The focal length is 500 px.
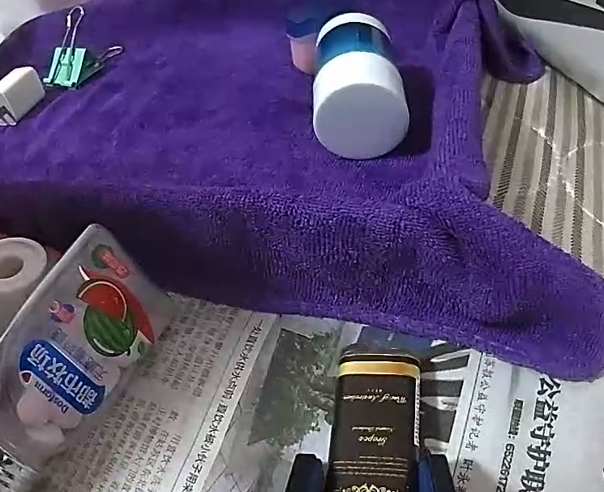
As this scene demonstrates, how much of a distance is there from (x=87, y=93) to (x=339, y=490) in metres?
0.265

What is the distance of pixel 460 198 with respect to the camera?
0.116 meters

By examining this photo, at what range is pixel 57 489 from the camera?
4.81 inches

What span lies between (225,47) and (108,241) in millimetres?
185

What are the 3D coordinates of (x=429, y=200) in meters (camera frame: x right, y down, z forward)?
(0.031, -0.012, 0.120)

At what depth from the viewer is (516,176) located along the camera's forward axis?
0.619 feet

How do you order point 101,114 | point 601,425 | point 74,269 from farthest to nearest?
point 101,114, point 74,269, point 601,425

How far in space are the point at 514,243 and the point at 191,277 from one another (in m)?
0.096

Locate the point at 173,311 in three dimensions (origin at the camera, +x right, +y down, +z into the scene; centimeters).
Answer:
(-4.2, 2.0, 15.7)

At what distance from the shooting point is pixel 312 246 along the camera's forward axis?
134mm

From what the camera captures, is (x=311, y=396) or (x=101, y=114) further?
(x=101, y=114)

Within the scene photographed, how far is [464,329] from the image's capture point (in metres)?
0.134

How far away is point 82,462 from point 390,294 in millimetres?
103

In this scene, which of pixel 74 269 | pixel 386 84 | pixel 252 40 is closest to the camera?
pixel 74 269

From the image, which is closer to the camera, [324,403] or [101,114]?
[324,403]

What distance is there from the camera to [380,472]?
0.341 feet

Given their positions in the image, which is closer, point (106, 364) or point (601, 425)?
point (601, 425)

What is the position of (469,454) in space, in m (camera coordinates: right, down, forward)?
(0.043, 0.053, 0.114)

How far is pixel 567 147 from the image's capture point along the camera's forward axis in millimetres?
201

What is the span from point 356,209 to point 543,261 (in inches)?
1.92

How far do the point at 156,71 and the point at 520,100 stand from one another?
7.87 inches

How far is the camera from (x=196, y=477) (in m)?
0.121

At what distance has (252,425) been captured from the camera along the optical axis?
12.9cm
